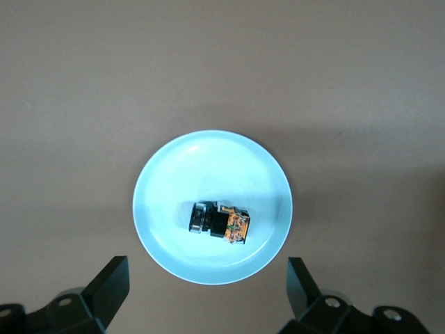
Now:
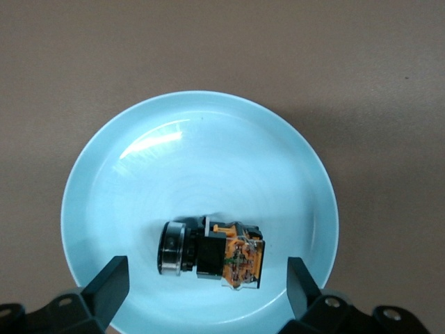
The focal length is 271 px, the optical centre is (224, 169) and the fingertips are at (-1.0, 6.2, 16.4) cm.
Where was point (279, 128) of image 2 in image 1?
[260, 152]
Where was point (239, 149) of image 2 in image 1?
[237, 163]
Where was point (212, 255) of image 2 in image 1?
[220, 223]
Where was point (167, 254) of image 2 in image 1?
[196, 220]
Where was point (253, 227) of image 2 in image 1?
[244, 210]
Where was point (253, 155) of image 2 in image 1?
[245, 167]
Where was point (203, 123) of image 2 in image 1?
[216, 148]
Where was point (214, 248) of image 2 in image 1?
[221, 219]
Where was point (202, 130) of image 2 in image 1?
[216, 151]
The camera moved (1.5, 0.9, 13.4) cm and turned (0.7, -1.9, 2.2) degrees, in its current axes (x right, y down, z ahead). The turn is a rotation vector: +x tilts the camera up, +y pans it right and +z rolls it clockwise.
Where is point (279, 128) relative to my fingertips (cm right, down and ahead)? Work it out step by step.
Same point in image 1: (260, 152)
Lens distortion: small
With the camera's turn undone = (260, 152) rotated by (-0.7, 1.9, -2.2) degrees = (269, 154)
Disparity in y = 154 − 128 = 26 px
Pixels from centre = 154 − 169 = -15 px
Depth = (focal length × move down − pixels from centre × move ahead) ÷ disparity = (271 × 0.9 − (-15) × 13.4) ÷ 26 = (243.9 − (-201)) ÷ 26 = 444.9 ÷ 26 = 17.1 cm
Right of the camera = (x − centre x) × depth ÷ focal length = (279 − 224) × 17.1 ÷ 271 = 3.5 cm
Down from the camera = (y − centre y) × depth ÷ focal length = (128 − 169) × 17.1 ÷ 271 = -2.6 cm
From the fingertips = (right, down, depth) − fingertips = (3.5, -2.6, 17.1) − (-1.0, 6.2, 16.4) = (4.5, -8.8, 0.7) cm
Between the fingers? no
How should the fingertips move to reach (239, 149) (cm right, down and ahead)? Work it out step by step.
Same point in image 1: (237, 163)
Lens distortion: small, but there's too little parallax to triangulate reliably
Depth by eye ≈ 18.5 cm
Right of the camera = (x − centre x) × depth ÷ focal length = (239 − 224) × 18.5 ÷ 271 = 1.0 cm
Down from the camera = (y − centre y) × depth ÷ focal length = (149 − 169) × 18.5 ÷ 271 = -1.4 cm
From the fingertips = (right, down, depth) − fingertips = (1.0, -1.4, 18.5) − (-1.0, 6.2, 16.4) = (2.0, -7.6, 2.1) cm
Between the fingers? no
